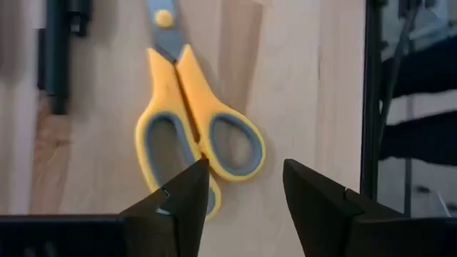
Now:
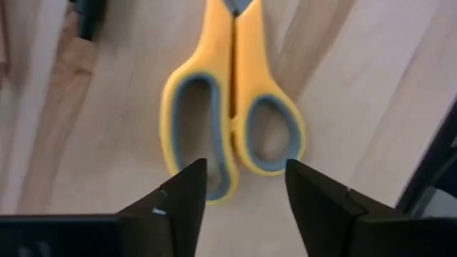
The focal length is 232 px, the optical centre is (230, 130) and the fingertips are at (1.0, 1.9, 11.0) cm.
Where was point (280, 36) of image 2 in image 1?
[214, 69]
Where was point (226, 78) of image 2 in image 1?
[183, 112]
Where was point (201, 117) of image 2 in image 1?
[172, 149]
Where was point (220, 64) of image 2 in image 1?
[174, 102]
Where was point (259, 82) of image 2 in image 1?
[209, 105]
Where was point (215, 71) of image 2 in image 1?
[172, 108]
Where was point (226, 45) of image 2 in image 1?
[174, 86]
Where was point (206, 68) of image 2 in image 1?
[164, 107]
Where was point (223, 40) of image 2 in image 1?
[171, 83]
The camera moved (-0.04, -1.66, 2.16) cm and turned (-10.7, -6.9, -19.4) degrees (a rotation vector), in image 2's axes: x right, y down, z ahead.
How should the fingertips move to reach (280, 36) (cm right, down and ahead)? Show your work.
Match in image 1: (214, 69)
Lens distortion: small
Corrected for the turn = (214, 69) rotated by (10.7, 6.9, 19.4) degrees = (272, 23)
Disparity in y = 23 - 36 = -13 px
Pixels from centre = 23 - 130 = -107 px
Depth = (focal length · move down - pixels from centre · move ahead) / disparity = (232 · (-1.66) - (-107) · 2.16) / (-13) = (-385.12 - (-231.12)) / (-13) = -154 / (-13) = 11.8 cm
Right of the camera = (x - centre x) · depth / focal length = (280 - 230) · 11.8 / 232 = 2.5 cm
Down from the camera = (y - centre y) · depth / focal length = (36 - 130) · 11.8 / 232 = -4.8 cm
From the fingertips = (right, down, depth) - fingertips = (2.5, -4.8, 11.8) - (1.0, 1.9, 11.0) = (1.5, -6.7, 0.8) cm
Would the fingertips close on that exact spot? no
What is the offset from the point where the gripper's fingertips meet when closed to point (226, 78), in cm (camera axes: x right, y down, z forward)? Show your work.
Match in image 1: (183, 112)
Lens distortion: small
Corrected for the turn = (183, 112) rotated by (10.7, 6.9, 19.4) degrees = (226, 58)
Disparity in y = 58 - 78 = -20 px
Pixels from centre = 58 - 130 = -72 px
Depth = (focal length · move down - pixels from centre · move ahead) / disparity = (232 · (-1.66) - (-72) · 2.16) / (-20) = (-385.12 - (-155.52)) / (-20) = -229.6 / (-20) = 11.5 cm
Right of the camera = (x - centre x) · depth / focal length = (226 - 230) · 11.5 / 232 = -0.2 cm
Down from the camera = (y - centre y) · depth / focal length = (78 - 130) · 11.5 / 232 = -2.6 cm
From the fingertips = (right, down, depth) - fingertips = (-0.2, -2.6, 11.5) - (1.0, 1.9, 11.0) = (-1.2, -4.5, 0.5) cm
Would the fingertips close on that exact spot? no
